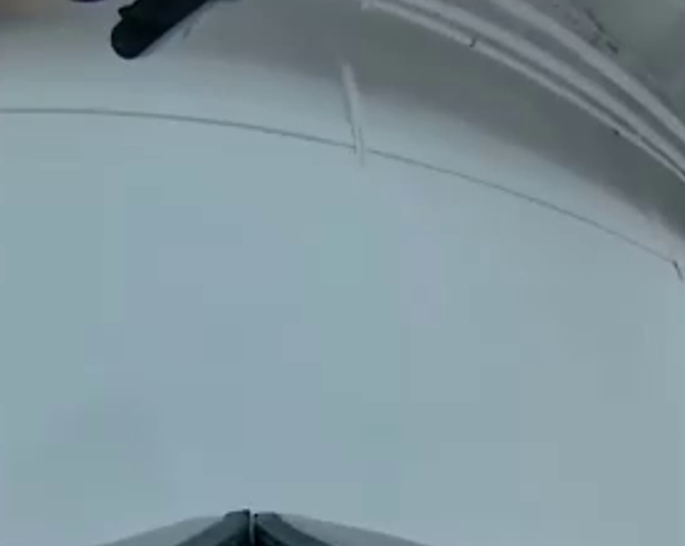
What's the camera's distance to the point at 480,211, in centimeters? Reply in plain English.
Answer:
The distance between the lens and the point at 480,211 is 143.4 cm.
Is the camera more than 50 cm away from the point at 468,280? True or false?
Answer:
true
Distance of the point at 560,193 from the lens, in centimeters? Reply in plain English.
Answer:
Measured from the camera, the point at 560,193 is 180.0 cm away.
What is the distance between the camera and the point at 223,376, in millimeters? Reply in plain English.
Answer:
The point at 223,376 is at a depth of 770 mm.
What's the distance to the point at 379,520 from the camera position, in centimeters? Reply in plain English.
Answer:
Seen from the camera, the point at 379,520 lies at a depth of 75.4 cm.
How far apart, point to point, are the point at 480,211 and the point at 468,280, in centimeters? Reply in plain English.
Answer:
Straight-line distance, the point at 480,211 to the point at 468,280: 34.9 cm.
